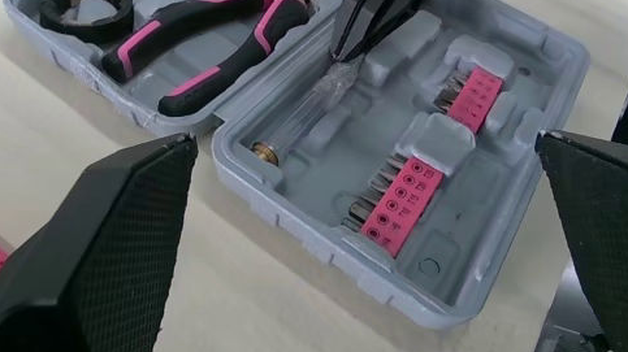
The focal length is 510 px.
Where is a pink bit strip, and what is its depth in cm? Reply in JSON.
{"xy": [403, 203], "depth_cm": 20.1}
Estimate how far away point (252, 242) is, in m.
0.20
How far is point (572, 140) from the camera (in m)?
0.09
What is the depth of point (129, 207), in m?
0.07
